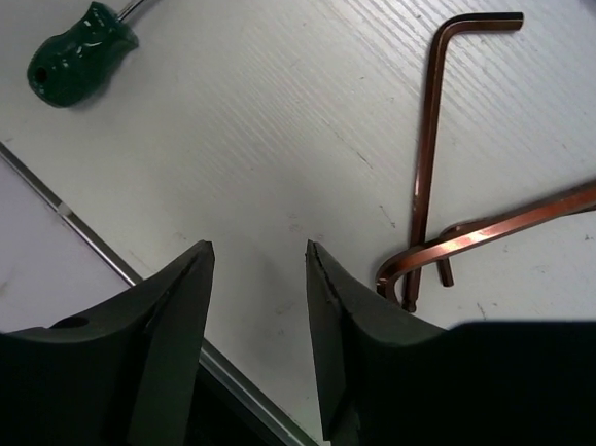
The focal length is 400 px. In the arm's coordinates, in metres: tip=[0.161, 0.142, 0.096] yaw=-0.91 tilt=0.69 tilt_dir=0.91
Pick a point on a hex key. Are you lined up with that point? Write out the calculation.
Hex key: pixel (478, 22)
Where the gripper would land if it went straight down: (294, 201)
Offset right in the image ≈ 0.087 m
Offset up in the image ≈ 0.092 m
Image right, in the arm's axes = (cos(yaw), sin(yaw)) = (cos(-0.91), sin(-0.91)) = (0.614, -0.790)
Image up, in the arm's axes = (-sin(yaw), cos(yaw)) = (0.790, 0.614)
Move = offset right * image right + offset up * image up = 0.087 * (0.614, -0.790) + 0.092 * (0.790, 0.614) = (0.126, -0.012) m
Goal = tip + move = (0.161, 0.142) + (0.126, -0.012) = (0.287, 0.130) m
Distance to move = sqrt(0.126^2 + (-0.012)^2) = 0.127 m
Lined up (within 0.02 m)? 0.127 >= 0.02, so no
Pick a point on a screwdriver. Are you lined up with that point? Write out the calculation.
Screwdriver: pixel (75, 61)
Where the gripper would land if it went straight down: (294, 201)
Offset right in the image ≈ -0.111 m
Offset up in the image ≈ 0.075 m
Image right, in the arm's axes = (cos(yaw), sin(yaw)) = (cos(-0.91), sin(-0.91)) = (0.614, -0.790)
Image up, in the arm's axes = (-sin(yaw), cos(yaw)) = (0.790, 0.614)
Move = offset right * image right + offset up * image up = -0.111 * (0.614, -0.790) + 0.075 * (0.790, 0.614) = (-0.009, 0.134) m
Goal = tip + move = (0.161, 0.142) + (-0.009, 0.134) = (0.152, 0.276) m
Distance to move = sqrt((-0.009)^2 + 0.134^2) = 0.134 m
Lined up (within 0.02 m)? 0.134 >= 0.02, so no
